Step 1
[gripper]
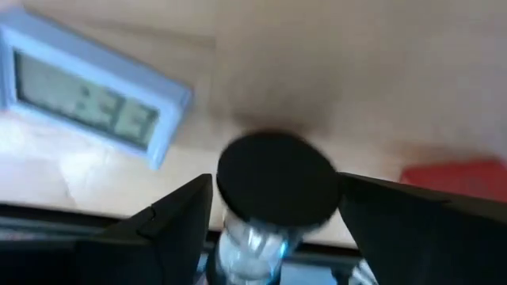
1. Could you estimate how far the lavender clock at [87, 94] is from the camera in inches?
About 3.5 inches.
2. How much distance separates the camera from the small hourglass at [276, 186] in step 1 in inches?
About 3.6 inches.
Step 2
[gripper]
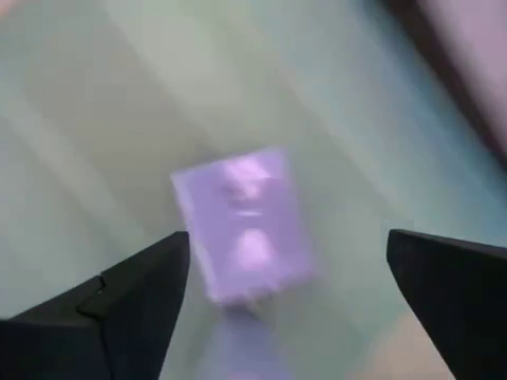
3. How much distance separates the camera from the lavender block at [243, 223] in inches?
About 5.5 inches.
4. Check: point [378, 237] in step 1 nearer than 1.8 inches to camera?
No.
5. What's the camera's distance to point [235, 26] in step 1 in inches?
About 3.4 inches.
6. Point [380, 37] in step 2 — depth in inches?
About 6.8 inches.
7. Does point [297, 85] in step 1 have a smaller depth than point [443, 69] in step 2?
Yes.
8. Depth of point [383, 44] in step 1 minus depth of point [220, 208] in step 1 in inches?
About -2.5 inches.
